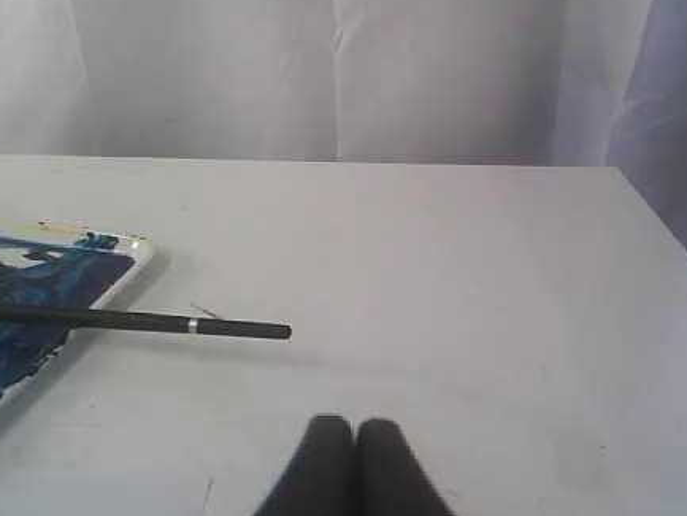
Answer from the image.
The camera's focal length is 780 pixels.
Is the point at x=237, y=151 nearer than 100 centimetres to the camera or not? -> Yes.
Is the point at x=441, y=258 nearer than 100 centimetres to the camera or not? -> Yes.
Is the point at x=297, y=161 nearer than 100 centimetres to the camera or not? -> Yes.
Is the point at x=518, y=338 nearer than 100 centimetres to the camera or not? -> Yes.
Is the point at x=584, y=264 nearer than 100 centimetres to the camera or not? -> Yes.
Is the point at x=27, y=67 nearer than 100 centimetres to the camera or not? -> Yes.
